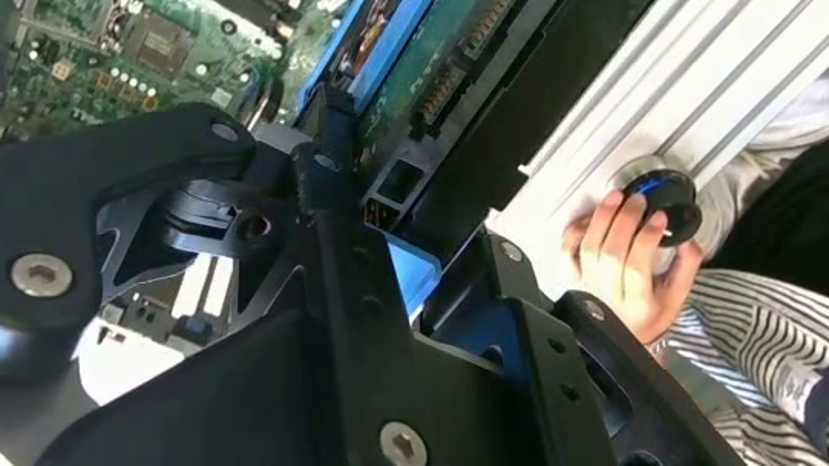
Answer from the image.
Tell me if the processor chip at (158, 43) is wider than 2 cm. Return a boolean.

True

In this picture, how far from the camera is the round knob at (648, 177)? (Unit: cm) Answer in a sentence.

The distance from the camera to the round knob at (648, 177) is 49.3 cm.

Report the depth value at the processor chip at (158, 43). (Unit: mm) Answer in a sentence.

In camera coordinates, the processor chip at (158, 43) has a depth of 443 mm.

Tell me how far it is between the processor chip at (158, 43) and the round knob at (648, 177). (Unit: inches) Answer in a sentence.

The distance separating the processor chip at (158, 43) and the round knob at (648, 177) is roughly 15.7 in.

